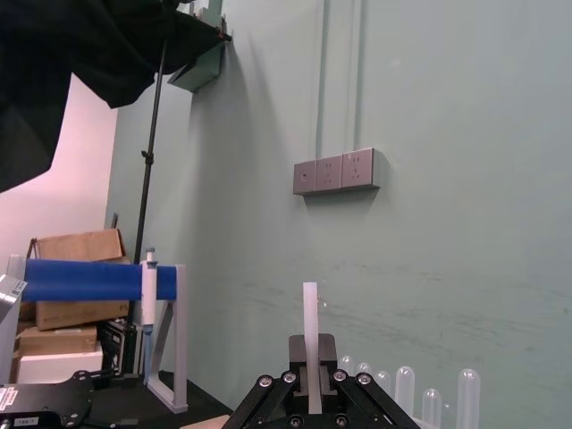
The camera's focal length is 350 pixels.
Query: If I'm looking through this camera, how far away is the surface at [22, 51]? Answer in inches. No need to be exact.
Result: That's 43 inches.
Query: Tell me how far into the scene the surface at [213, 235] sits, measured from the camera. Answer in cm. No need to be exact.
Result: Its depth is about 134 centimetres.
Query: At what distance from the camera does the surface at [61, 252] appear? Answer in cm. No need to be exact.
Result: Looks like 164 centimetres.
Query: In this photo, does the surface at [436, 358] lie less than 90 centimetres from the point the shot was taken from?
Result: yes
